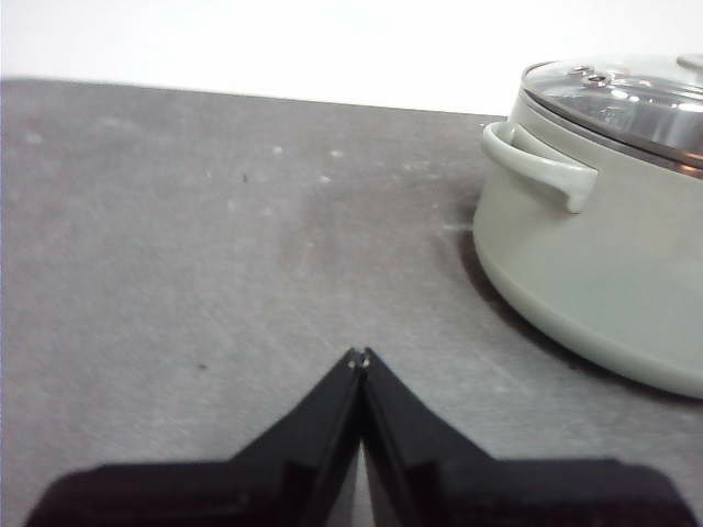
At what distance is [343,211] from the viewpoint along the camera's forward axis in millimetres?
442

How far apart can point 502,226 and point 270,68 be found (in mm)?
495

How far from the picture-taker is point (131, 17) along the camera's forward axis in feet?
2.092

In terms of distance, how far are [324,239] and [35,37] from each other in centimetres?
52.7

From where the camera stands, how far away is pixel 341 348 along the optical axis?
0.297 metres

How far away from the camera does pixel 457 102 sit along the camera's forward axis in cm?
74.9

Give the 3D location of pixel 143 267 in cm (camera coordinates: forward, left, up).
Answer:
(33.8, 14.6, -0.2)

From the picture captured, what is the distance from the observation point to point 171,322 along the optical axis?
0.298m

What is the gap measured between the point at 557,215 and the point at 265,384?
0.601ft

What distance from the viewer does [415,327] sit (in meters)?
0.322

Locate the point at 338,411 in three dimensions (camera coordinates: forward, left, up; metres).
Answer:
(0.095, 0.004, -0.028)

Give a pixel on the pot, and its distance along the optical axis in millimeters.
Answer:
[604,264], 261 millimeters

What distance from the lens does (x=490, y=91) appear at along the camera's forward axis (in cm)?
74.6

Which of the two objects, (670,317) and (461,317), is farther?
(461,317)

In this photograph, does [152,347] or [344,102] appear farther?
[344,102]

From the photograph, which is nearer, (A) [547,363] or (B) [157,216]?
(A) [547,363]

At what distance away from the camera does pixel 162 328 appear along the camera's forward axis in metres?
0.292

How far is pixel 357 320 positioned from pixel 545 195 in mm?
135
